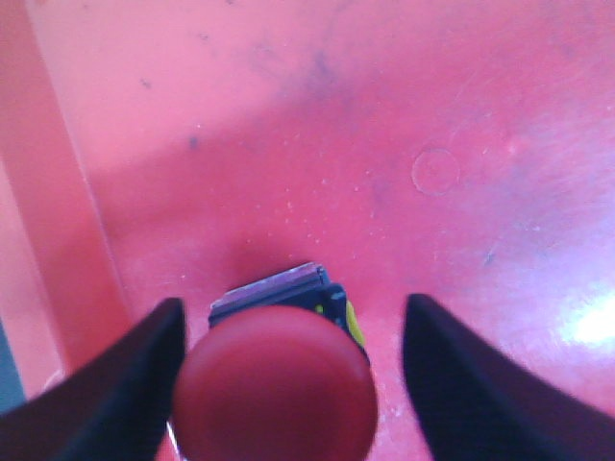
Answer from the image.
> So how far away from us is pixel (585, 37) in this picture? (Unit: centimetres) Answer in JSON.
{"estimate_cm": 17.1}
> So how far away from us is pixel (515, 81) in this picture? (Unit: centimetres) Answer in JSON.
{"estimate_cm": 17.1}
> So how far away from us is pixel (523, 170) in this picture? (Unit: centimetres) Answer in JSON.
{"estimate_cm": 17.0}
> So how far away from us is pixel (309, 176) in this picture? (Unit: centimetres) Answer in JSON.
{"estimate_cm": 17.0}
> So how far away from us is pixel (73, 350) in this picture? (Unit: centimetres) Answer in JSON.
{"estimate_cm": 14.2}
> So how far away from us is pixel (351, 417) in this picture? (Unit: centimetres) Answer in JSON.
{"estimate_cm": 9.5}
